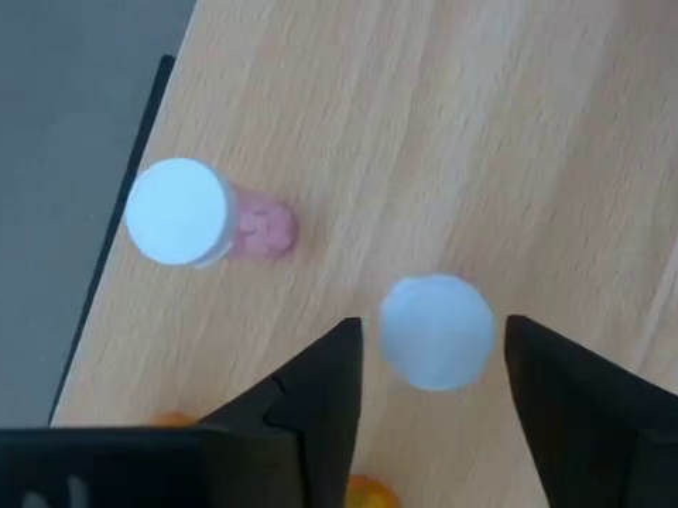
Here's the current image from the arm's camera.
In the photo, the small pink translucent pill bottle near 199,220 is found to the left of the gripper.
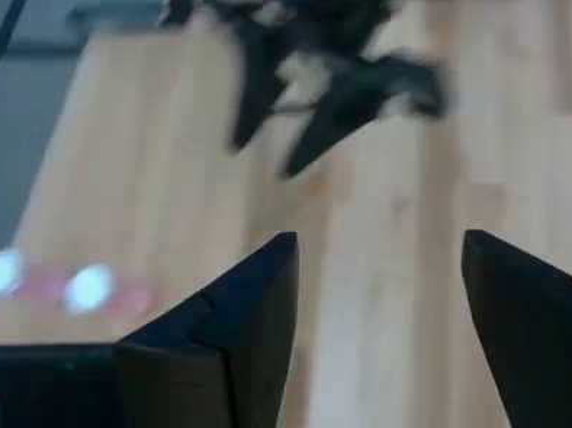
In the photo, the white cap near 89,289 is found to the left of the gripper.
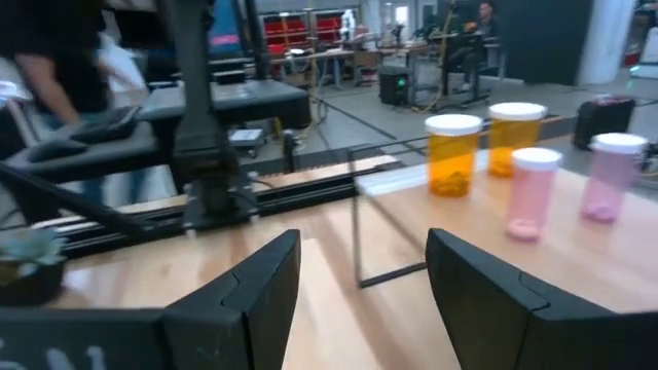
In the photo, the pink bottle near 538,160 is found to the right of the gripper.
